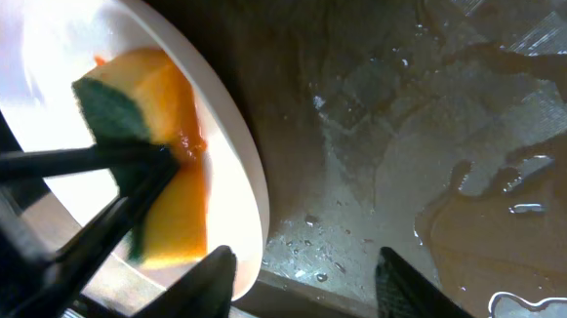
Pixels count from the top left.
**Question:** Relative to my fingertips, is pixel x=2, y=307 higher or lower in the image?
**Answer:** lower

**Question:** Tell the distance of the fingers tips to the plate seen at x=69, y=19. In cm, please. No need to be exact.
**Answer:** 16 cm

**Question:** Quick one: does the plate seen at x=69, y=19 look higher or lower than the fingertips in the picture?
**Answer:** higher

